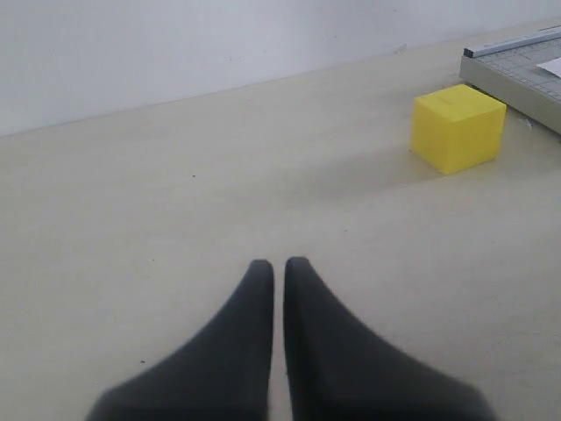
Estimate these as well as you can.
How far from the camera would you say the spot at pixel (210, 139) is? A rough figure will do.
0.54 metres.
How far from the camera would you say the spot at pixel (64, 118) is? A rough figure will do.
0.64 metres.
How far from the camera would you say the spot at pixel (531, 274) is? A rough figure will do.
0.32 metres.
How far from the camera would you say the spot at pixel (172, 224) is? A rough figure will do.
0.42 metres.
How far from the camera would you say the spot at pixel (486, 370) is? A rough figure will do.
0.27 metres.
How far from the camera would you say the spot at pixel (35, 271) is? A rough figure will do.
0.38 metres.
